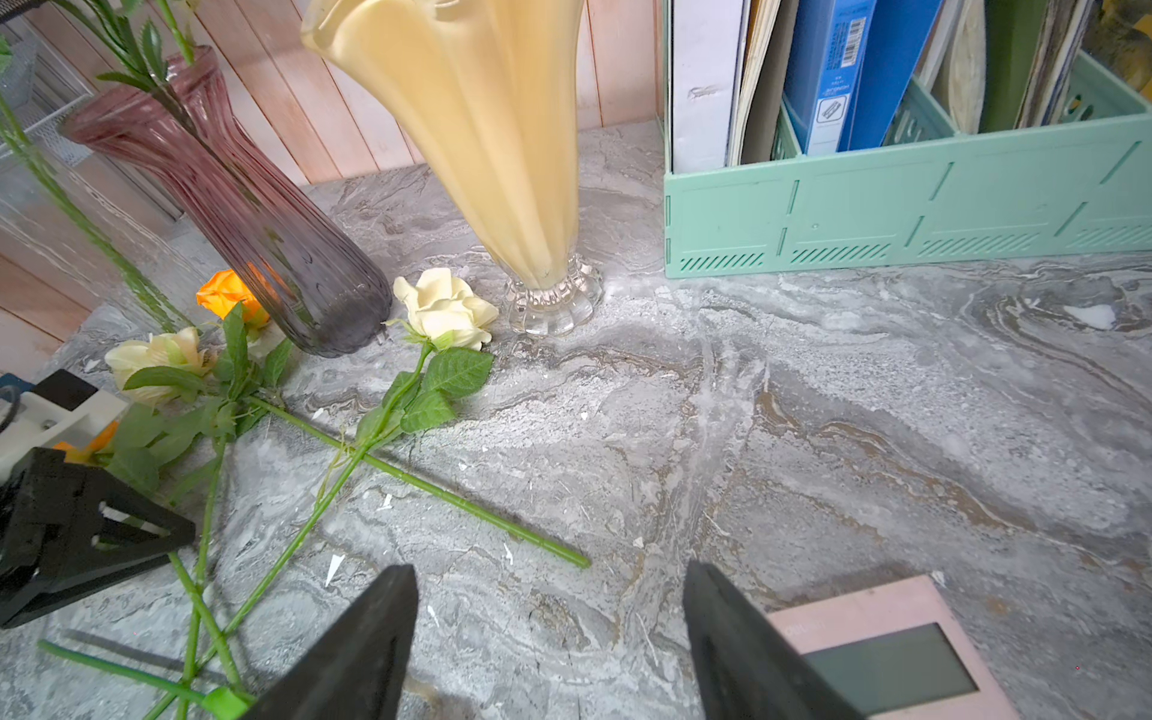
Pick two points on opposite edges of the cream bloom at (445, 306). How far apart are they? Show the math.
Physical size ≈ 5.1 cm
Opposite edges: (424, 335), (464, 281)
Size in the image = √((464 − 424)² + (335 − 281)²) = 67 px
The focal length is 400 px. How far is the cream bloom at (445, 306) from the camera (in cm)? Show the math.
Distance from the camera = focal length × physical size ÷ size in the image = 400 × 5.1 ÷ 67 = 30.4 cm
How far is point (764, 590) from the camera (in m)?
0.212
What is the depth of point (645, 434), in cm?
27.5
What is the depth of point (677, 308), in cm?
32.6
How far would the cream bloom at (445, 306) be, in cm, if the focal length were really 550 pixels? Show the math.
Distance from the camera = focal length × physical size ÷ size in the image = 550 × 5.1 ÷ 67 = 41.9 cm
